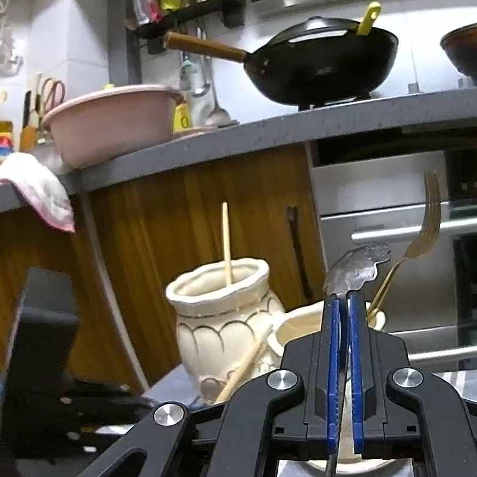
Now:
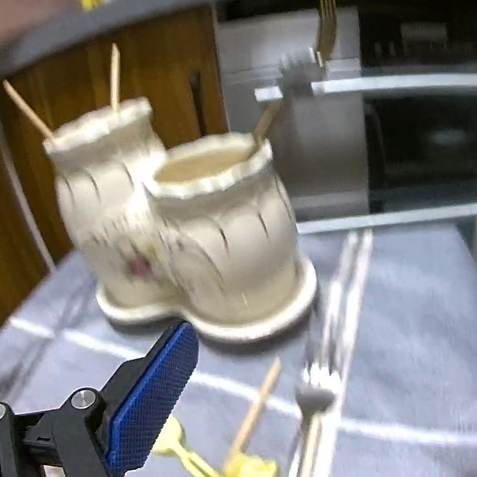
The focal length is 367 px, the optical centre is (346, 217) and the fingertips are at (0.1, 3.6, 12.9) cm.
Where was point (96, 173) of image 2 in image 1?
[220, 328]
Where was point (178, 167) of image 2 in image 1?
[297, 326]
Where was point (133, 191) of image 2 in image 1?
[255, 344]
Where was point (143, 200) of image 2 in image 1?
[266, 354]
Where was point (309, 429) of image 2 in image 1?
out of view
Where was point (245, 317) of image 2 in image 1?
[352, 456]
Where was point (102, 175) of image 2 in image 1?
[225, 329]
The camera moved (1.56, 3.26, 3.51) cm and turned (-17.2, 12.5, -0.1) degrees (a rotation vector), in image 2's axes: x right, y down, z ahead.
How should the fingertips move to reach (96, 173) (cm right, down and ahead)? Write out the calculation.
In image 1: (220, 328)
Lens distortion: too large to triangulate
Depth: about 18.1 cm
Right of the camera: about -14.9 cm
Down from the camera: about -2.6 cm
From the fingertips = (right, down, depth) - fingertips = (-14.9, -2.6, 18.1) - (0.1, 3.6, 12.9) = (-15.0, -6.2, 5.2) cm
Between the fingers? no
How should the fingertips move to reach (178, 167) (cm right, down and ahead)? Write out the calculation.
In image 1: (297, 326)
Lens distortion: too large to triangulate
Depth: about 22.0 cm
Right of the camera: about -10.9 cm
Down from the camera: about -3.3 cm
From the fingertips = (right, down, depth) - fingertips = (-10.9, -3.3, 22.0) - (0.1, 3.6, 12.9) = (-11.0, -6.9, 9.1) cm
Between the fingers? no
